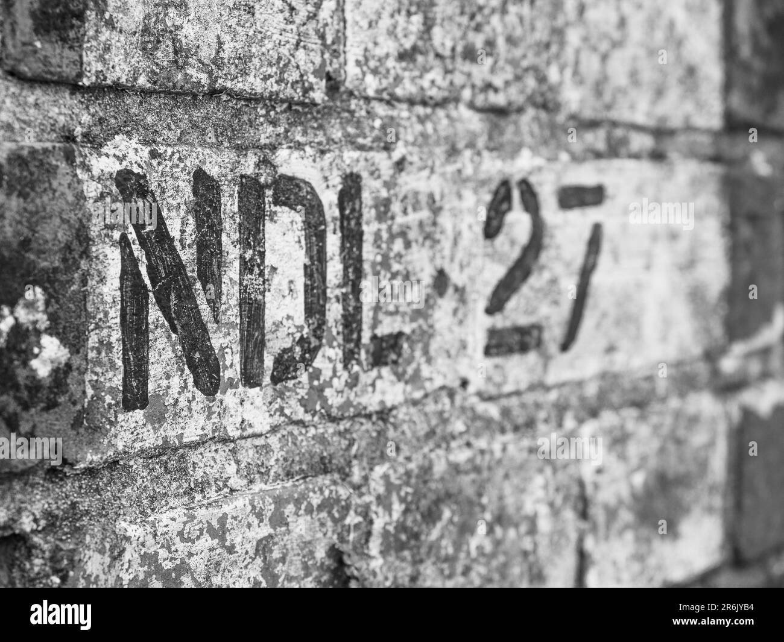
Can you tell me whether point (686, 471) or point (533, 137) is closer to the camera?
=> Point (533, 137)
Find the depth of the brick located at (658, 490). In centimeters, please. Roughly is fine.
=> 44 cm
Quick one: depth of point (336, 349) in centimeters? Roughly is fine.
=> 34 cm
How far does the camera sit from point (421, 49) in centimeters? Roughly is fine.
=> 36 cm
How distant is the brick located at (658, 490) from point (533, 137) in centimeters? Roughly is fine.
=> 14 cm
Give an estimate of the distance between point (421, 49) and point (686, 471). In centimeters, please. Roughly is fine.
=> 20 cm
